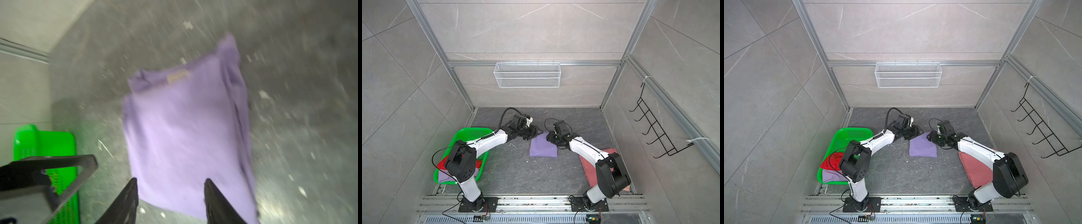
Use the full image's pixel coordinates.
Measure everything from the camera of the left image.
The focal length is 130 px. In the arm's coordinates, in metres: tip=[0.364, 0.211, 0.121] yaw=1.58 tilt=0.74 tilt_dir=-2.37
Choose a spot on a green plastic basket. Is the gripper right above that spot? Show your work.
Green plastic basket: at (44, 139)
Spot straight below the gripper: (208, 151)
Error right in the picture ~ -0.409 m
Error up in the picture ~ -0.005 m, ignoring height (the point only appears above the landing spot because of the viewpoint)
Picture right, in the arm's axes = (cos(yaw), sin(yaw)) = (cos(1.58), sin(1.58)) = (-0.009, 1.000)
Picture up, in the arm's axes = (-sin(yaw), cos(yaw)) = (-1.000, -0.009)
Move = error right * picture right + error up * picture up = -0.409 * (-0.009, 1.000) + (-0.005) * (-1.000, -0.009) = (0.009, -0.409) m
Target = tip + move = (0.364, 0.211) + (0.009, -0.409) = (0.373, -0.198) m
Length of the move = sqrt(0.009**2 + (-0.409)**2) = 0.409 m
Lined up (within 0.02 m)? 0.409 >= 0.02, so no
